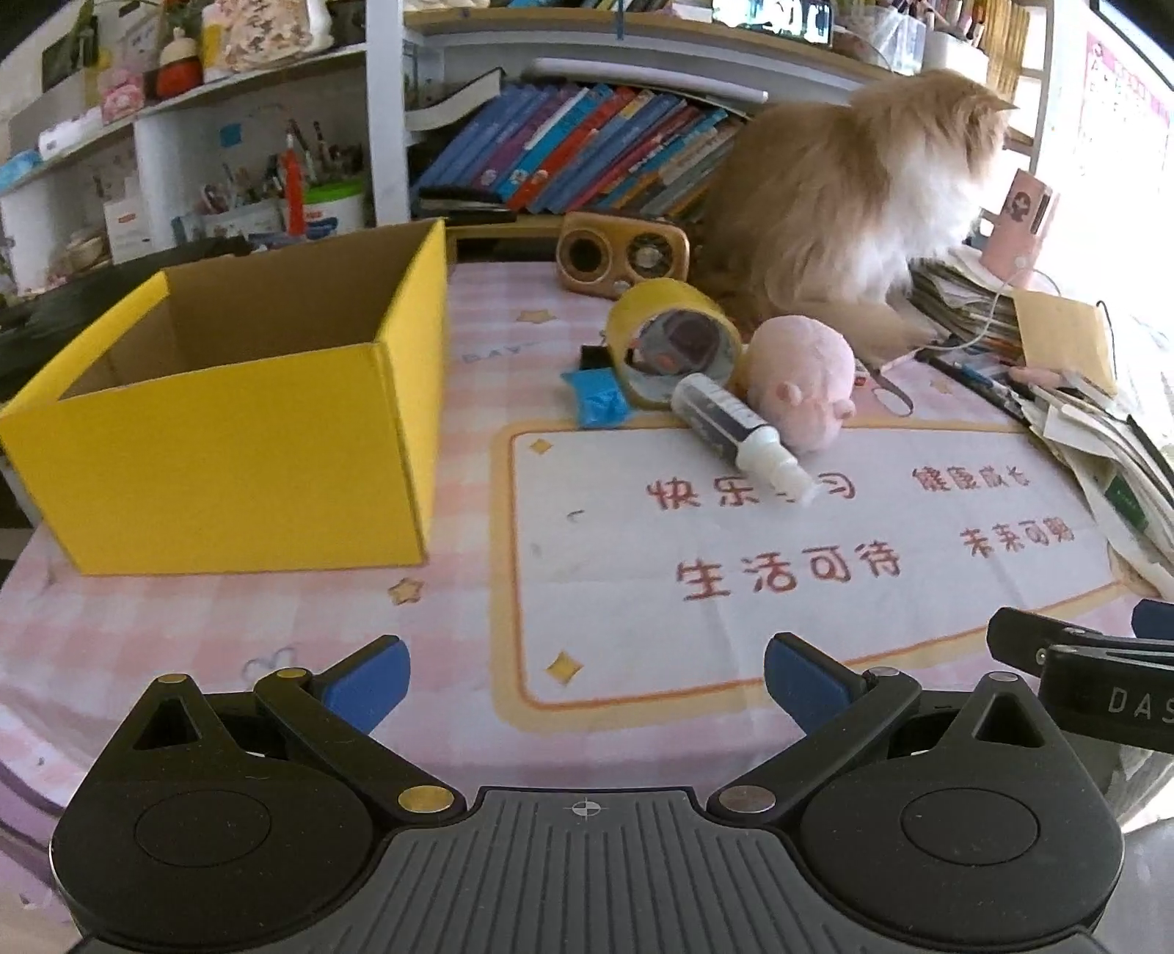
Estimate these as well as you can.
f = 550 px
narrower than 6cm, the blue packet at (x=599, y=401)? yes
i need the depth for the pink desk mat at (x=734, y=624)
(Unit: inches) The pink desk mat at (x=734, y=624) sits about 9.6in away.
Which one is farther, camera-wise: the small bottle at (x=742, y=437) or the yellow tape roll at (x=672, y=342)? the yellow tape roll
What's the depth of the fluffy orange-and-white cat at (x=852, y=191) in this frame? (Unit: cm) 43.6cm or so.
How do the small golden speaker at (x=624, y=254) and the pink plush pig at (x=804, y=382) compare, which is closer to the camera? The pink plush pig is closest.
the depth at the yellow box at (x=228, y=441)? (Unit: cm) I'd say 19.3cm.
